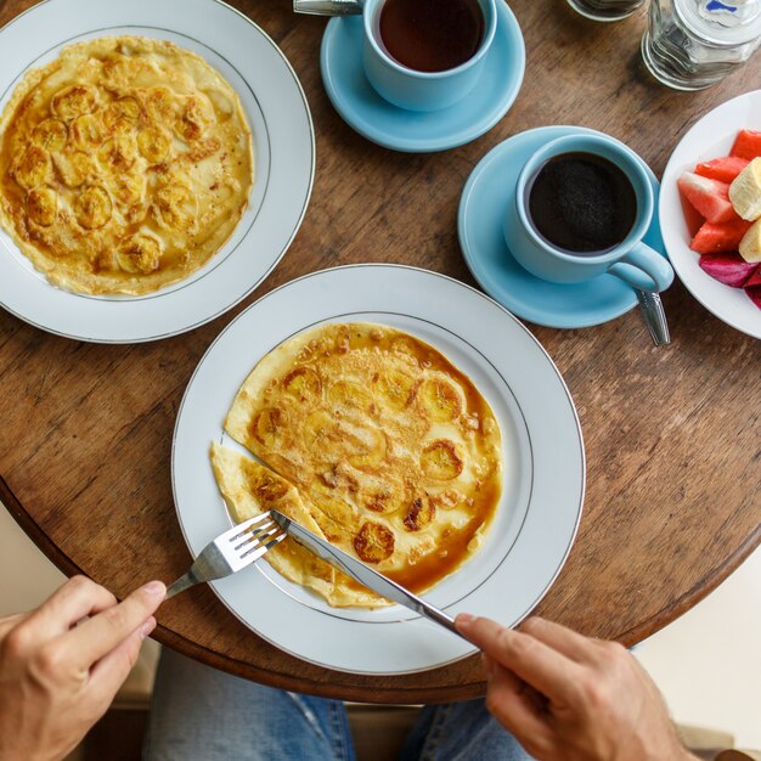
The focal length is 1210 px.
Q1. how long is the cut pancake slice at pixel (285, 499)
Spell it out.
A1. One hundred forty-five millimetres.

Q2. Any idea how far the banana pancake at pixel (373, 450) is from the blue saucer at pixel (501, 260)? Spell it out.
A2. One hundred fifty-four millimetres.

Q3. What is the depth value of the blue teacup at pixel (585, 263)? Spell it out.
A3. Seven hundred sixty-eight millimetres.

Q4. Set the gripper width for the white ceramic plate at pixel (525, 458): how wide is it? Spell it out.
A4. Two hundred sixty-five millimetres.

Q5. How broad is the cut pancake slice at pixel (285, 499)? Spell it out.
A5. Forty millimetres.

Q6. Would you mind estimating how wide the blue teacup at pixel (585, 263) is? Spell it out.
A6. Ninety-nine millimetres.

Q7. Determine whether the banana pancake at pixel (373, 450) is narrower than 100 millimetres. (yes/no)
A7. No.

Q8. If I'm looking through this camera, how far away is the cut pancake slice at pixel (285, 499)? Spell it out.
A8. Seven hundred ninety-eight millimetres.

